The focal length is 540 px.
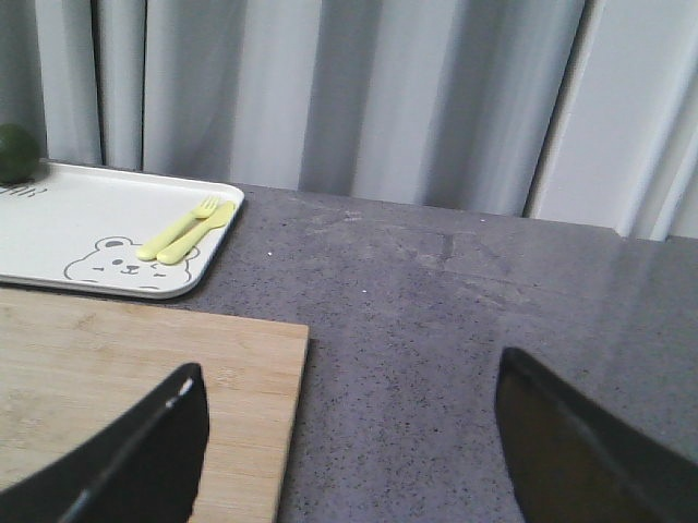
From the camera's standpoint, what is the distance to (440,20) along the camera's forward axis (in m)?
0.661

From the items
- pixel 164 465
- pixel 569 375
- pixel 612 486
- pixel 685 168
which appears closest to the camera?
pixel 612 486

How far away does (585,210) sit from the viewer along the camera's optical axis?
2.454 ft

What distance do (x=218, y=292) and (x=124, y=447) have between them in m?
0.438

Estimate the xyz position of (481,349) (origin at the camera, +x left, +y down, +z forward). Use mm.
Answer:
(-120, 89, 477)

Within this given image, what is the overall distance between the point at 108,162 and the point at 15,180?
13.2cm

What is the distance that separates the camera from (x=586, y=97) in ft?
2.219

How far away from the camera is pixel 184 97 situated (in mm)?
729

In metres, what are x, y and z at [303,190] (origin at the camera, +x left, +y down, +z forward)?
(0.061, -0.085, 0.776)

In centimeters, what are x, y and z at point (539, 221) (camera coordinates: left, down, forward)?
(-27.1, -3.8, 75.4)

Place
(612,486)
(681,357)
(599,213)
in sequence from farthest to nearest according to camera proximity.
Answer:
1. (599,213)
2. (681,357)
3. (612,486)

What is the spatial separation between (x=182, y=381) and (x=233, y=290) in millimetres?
420

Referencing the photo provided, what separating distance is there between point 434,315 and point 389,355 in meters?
0.083

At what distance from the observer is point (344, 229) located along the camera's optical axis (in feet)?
2.178

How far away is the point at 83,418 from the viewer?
1.111 ft

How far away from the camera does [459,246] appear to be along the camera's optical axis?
0.656m

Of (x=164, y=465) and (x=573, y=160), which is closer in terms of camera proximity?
(x=164, y=465)

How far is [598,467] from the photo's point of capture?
0.243 feet

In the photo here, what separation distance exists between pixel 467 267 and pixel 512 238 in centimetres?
11.8

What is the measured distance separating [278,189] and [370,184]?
131mm

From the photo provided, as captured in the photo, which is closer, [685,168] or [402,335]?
[402,335]

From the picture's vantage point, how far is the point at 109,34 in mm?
680

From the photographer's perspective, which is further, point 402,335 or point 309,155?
point 309,155
